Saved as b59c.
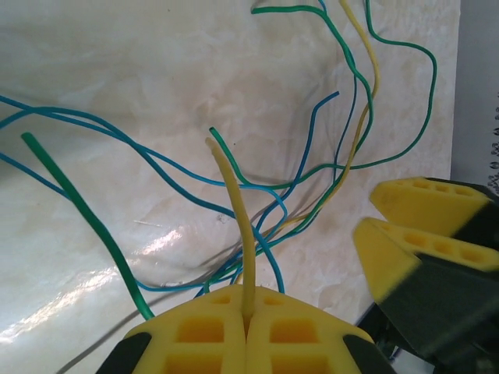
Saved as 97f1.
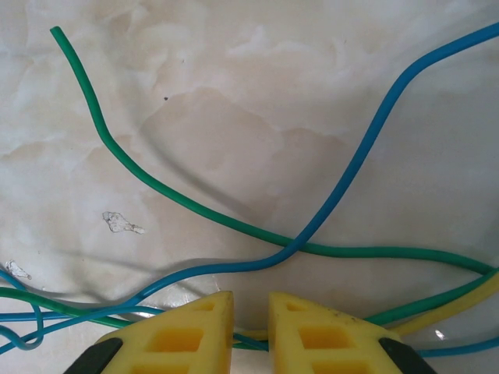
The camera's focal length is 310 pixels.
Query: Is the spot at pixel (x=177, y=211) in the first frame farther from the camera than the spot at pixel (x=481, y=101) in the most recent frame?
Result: Yes
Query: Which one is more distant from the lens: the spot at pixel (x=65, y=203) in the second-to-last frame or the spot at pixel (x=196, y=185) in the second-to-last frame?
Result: The spot at pixel (x=196, y=185) in the second-to-last frame
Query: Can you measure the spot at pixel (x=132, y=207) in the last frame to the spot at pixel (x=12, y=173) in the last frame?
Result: Approx. 5.4 centimeters
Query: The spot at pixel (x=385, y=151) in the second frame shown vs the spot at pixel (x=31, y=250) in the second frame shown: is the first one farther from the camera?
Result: No
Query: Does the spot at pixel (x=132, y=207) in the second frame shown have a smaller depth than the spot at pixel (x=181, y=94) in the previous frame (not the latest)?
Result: Yes
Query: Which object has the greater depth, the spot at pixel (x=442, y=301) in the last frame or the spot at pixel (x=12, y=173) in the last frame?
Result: The spot at pixel (x=12, y=173) in the last frame
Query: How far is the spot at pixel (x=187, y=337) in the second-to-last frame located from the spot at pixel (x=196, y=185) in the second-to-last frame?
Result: Approx. 11.2 centimeters
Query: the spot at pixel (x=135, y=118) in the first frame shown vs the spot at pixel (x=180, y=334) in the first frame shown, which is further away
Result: The spot at pixel (x=135, y=118) in the first frame shown
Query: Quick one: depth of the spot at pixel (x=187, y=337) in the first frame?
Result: Approx. 7.2 centimeters
